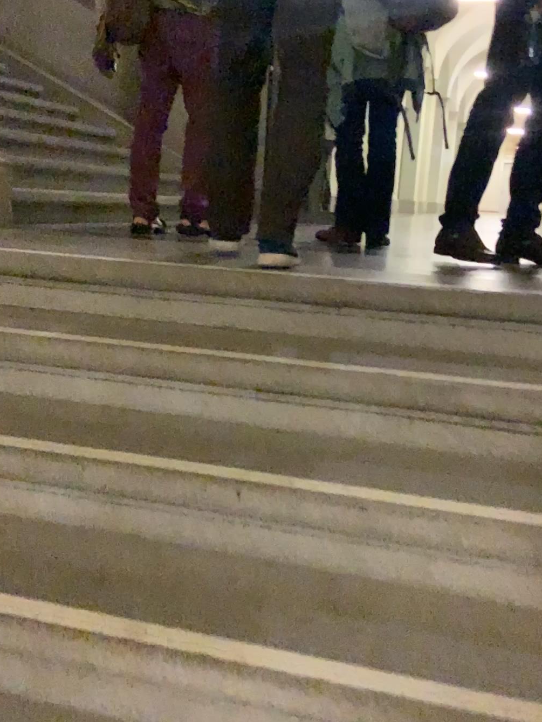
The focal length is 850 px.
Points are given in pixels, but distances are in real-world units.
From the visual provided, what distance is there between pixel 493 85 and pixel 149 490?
1.91 metres

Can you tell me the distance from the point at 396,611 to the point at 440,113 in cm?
196

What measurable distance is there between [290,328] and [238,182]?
65 centimetres

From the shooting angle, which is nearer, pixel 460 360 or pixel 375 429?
pixel 375 429

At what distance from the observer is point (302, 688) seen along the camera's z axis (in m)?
1.23

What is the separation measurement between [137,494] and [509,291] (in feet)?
3.47

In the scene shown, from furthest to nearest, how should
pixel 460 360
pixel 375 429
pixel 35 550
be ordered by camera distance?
pixel 460 360, pixel 375 429, pixel 35 550

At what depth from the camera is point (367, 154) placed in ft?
11.8

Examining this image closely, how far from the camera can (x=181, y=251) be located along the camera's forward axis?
7.91 ft

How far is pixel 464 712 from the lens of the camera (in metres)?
1.15

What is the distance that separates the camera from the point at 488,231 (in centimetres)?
296

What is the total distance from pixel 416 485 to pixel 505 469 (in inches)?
7.6

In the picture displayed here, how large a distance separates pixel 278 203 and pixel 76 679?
1.34 m

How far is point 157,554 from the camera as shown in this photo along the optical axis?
155 cm

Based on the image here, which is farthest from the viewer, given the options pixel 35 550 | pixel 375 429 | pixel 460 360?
pixel 460 360

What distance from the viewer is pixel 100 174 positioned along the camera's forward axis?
176 inches

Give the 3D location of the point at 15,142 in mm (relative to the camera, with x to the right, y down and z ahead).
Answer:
(-1397, -1197, 4644)

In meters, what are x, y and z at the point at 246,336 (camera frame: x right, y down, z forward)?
(-0.06, -0.06, 2.01)

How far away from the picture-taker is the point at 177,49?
3.48 metres

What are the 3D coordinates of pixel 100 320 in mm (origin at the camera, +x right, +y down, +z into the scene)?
(-426, -102, 2129)

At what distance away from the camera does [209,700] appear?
130 centimetres
